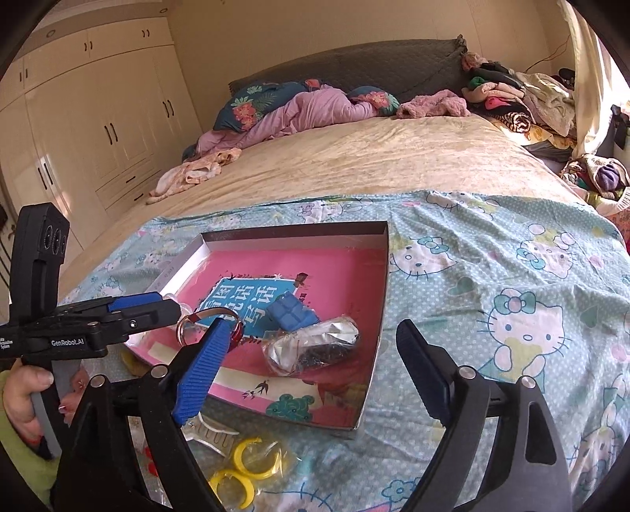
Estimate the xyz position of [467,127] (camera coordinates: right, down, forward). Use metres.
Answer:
(0.670, -0.573, 0.777)

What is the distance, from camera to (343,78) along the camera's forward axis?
150.1 cm

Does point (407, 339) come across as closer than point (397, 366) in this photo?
Yes

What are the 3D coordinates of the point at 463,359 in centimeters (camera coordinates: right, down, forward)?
(11.8, 7.9, 15.1)

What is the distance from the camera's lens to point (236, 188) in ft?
2.153

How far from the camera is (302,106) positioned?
124.6cm

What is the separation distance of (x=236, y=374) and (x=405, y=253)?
226 mm

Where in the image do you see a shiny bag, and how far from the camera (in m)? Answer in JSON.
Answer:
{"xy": [315, 347], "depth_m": 0.175}

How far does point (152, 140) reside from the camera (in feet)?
6.186

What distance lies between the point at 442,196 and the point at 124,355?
1.679ft

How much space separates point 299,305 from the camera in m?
0.215

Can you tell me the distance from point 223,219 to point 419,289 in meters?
0.421

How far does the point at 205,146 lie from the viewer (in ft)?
4.172

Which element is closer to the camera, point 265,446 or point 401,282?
point 265,446

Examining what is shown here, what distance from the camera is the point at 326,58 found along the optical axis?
1.468m

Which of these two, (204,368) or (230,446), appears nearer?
(204,368)

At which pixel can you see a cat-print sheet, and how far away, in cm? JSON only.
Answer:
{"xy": [491, 275], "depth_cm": 20.4}

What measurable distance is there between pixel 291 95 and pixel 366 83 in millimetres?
641

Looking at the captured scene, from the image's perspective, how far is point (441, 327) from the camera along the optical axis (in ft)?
0.593

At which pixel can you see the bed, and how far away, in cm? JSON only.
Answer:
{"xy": [354, 157], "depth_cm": 62.2}
